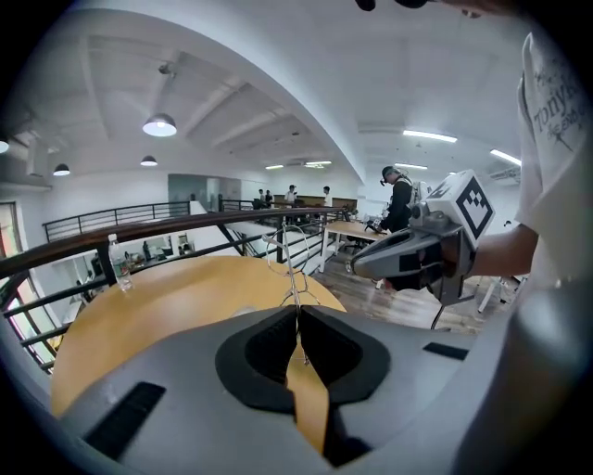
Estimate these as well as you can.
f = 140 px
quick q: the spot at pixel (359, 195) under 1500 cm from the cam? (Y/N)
Y
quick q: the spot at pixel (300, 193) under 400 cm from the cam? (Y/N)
N
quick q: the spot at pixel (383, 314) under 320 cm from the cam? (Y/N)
Y
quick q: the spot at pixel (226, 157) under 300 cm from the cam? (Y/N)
N
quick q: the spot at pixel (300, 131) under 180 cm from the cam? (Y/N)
N
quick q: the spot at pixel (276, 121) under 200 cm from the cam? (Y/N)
N
